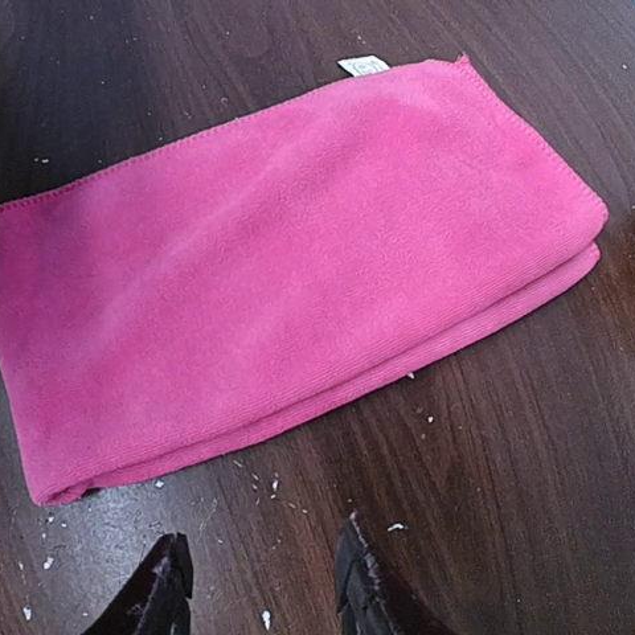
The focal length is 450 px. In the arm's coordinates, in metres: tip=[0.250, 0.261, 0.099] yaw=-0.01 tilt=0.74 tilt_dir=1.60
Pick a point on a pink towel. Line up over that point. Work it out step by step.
Pink towel: at (237, 281)
Where the gripper would land: (272, 513)
Gap right in the image ≈ -0.012 m
Gap up in the image ≈ 0.097 m
Image right, in the arm's axes = (cos(yaw), sin(yaw)) = (cos(-0.01), sin(-0.01)) = (1.000, -0.010)
Image up, in the arm's axes = (-sin(yaw), cos(yaw)) = (0.010, 1.000)
Move = gap right × image right + gap up × image up = -0.012 × (1.000, -0.010) + 0.097 × (0.010, 1.000) = (-0.011, 0.097) m
Target = tip + move = (0.250, 0.261) + (-0.011, 0.097) = (0.239, 0.358) m
Distance to move = √((-0.011)² + 0.097²) = 0.098 m
Lined up already (within 0.02 m)? 0.098 ≥ 0.02, so no
